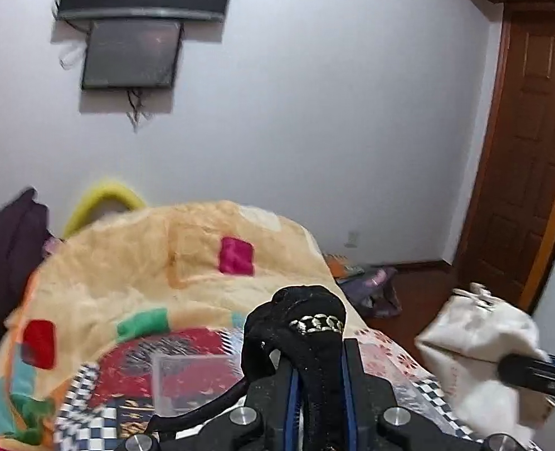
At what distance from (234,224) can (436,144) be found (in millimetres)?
1657

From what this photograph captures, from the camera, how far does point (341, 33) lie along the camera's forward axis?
59.20 inches

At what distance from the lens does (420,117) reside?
183.6cm

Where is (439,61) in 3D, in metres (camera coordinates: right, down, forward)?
(0.934, -1.031, 1.743)

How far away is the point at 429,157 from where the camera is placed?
196.4 cm

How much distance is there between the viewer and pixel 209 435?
0.068 m

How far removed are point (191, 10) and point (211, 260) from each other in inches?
42.54

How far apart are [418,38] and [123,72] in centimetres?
154.5

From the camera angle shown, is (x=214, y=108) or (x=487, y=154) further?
(x=487, y=154)

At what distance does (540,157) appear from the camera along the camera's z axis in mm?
1553

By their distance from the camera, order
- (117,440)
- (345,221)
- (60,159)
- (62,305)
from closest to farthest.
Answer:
1. (117,440)
2. (62,305)
3. (60,159)
4. (345,221)

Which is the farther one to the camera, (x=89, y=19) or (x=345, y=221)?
(x=345, y=221)

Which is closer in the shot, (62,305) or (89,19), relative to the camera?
(62,305)

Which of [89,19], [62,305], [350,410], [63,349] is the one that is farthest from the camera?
[89,19]

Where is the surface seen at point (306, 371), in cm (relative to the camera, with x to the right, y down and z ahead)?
(0.8, 4.4, 9.7)

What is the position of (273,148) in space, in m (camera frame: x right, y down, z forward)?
(-0.022, -0.370, 1.610)

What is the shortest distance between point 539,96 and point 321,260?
1814mm

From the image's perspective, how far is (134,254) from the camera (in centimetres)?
68.6

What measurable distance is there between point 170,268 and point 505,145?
2.105m

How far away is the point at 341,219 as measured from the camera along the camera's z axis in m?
1.891

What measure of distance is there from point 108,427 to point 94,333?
1.015 feet

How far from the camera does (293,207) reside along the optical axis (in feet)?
5.764

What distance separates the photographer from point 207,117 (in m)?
1.450
